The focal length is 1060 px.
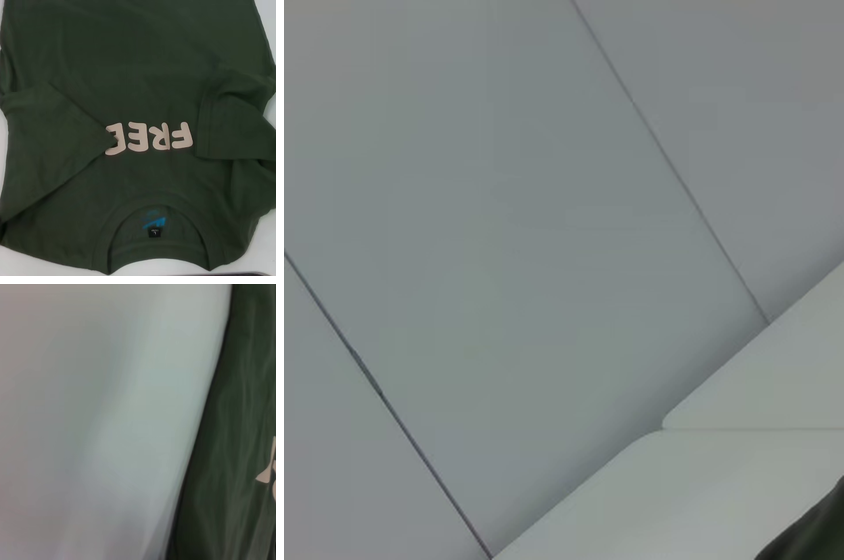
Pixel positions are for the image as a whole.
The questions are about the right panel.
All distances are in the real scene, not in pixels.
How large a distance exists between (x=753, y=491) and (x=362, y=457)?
0.356m

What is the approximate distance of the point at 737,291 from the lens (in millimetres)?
1125

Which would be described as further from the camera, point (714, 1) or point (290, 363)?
point (714, 1)

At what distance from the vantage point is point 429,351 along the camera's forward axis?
0.978 m

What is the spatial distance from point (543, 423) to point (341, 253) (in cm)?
25.2

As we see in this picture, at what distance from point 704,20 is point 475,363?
441mm

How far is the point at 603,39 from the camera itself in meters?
1.093

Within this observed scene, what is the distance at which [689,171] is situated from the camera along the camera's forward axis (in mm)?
1119

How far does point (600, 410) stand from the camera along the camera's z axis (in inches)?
40.99

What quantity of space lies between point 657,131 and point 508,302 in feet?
0.808

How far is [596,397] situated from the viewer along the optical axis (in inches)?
41.03

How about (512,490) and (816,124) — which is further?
(816,124)

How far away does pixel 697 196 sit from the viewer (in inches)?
44.06

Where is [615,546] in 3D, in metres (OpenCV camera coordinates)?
(0.040, 0.205, 0.824)

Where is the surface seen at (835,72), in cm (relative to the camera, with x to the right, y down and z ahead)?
(29.3, -22.4, 119.9)

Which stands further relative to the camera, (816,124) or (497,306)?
(816,124)

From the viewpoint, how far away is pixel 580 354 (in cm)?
104.1

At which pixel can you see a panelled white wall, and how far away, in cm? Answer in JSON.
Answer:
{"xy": [430, 142], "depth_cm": 100.2}
